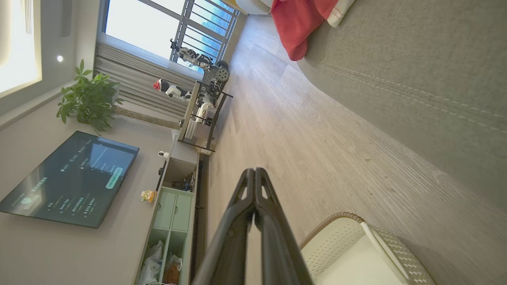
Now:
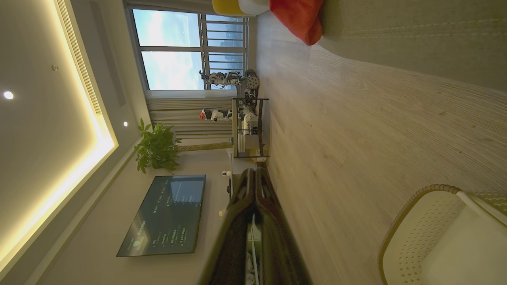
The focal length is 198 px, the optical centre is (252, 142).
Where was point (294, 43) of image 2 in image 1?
[273, 55]
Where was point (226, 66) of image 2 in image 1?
[200, 47]
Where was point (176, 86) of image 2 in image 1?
[138, 43]
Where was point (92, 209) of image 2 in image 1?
out of view
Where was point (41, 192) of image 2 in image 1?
out of view
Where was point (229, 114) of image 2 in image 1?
[187, 95]
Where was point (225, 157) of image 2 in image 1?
[168, 137]
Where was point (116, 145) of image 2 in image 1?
[39, 78]
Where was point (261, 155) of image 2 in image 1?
[207, 147]
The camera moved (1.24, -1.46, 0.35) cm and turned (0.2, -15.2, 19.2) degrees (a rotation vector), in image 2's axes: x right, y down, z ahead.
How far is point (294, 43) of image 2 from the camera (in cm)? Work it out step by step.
Match in image 1: (273, 55)
Lens distortion: small
With the camera's turn undone = (273, 55) rotated by (-0.2, 15.2, -19.2) degrees = (296, 41)
Parallax in x = 296 - 294 = 2 px, too small to triangulate
Depth ~ 146.5 cm
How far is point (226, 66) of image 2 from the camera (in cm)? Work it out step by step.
Match in image 1: (200, 47)
Lens distortion: small
With the camera's turn undone = (200, 47) rotated by (-0.2, 15.2, -19.2) degrees = (226, 65)
Parallax in y = 65 - 66 = -1 px, too small to triangulate
Depth ~ 383.5 cm
